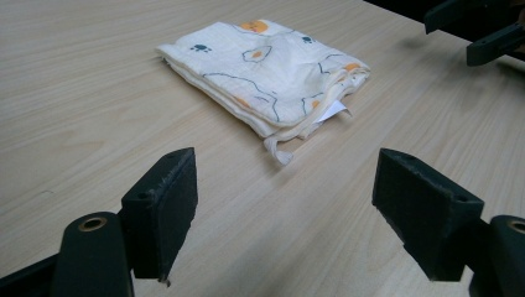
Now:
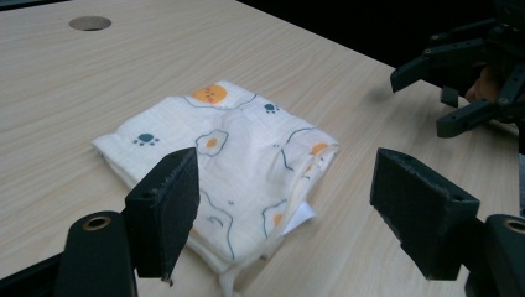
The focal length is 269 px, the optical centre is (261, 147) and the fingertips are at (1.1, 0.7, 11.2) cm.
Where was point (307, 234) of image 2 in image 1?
[339, 129]
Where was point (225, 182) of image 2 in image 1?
[269, 78]
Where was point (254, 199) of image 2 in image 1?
[294, 94]
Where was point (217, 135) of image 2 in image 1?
[262, 49]
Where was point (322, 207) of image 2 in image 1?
[354, 112]
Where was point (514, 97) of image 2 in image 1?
out of view
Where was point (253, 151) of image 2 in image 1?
[292, 64]
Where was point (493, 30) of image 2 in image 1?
out of view
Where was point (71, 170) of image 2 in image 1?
[138, 69]
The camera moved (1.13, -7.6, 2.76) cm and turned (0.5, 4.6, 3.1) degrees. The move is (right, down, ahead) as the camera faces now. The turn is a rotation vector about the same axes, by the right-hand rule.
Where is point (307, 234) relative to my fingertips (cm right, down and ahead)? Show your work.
Match in image 1: (339, 129)
Lens distortion: small
Corrected for the turn = (339, 129) rotated by (-0.5, -4.6, -3.1) degrees = (315, 128)
Disparity in y = 128 - 234 = -106 px
Pixels from centre = 128 - 147 = -19 px
Depth = (focal length * move down - pixels from centre * move ahead) / disparity = (269 * (-7.6) - (-19) * 2.76) / (-106) = (-2044.4 - (-52.44)) / (-106) = -1991.96 / (-106) = 18.8 cm
Right of the camera = (x - centre x) * depth / focal length = (307 - 261) * 18.8 / 269 = 3.2 cm
Down from the camera = (y - centre y) * depth / focal length = (234 - 147) * 18.8 / 269 = 6.1 cm
Offset = (right, down, depth) - fingertips = (3.2, 6.1, 18.8) - (1.1, 0.7, 11.2) = (2.1, 5.4, 7.6) cm
Would the fingertips close on that exact spot? no
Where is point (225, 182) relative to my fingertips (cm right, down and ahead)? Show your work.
Match in image 1: (269, 78)
Lens distortion: small
Corrected for the turn = (269, 78) rotated by (-0.5, -4.6, -3.1) degrees = (244, 81)
Disparity in y = 81 - 182 = -101 px
Pixels from centre = 81 - 147 = -66 px
Depth = (focal length * move down - pixels from centre * move ahead) / disparity = (269 * (-7.6) - (-66) * 2.76) / (-101) = (-2044.4 - (-182.16)) / (-101) = -1862.24 / (-101) = 18.4 cm
Right of the camera = (x - centre x) * depth / focal length = (225 - 261) * 18.4 / 269 = -2.5 cm
Down from the camera = (y - centre y) * depth / focal length = (182 - 147) * 18.4 / 269 = 2.4 cm
Offset = (right, down, depth) - fingertips = (-2.5, 2.4, 18.4) - (1.1, 0.7, 11.2) = (-3.6, 1.7, 7.2) cm
Would the fingertips close on that exact spot? no
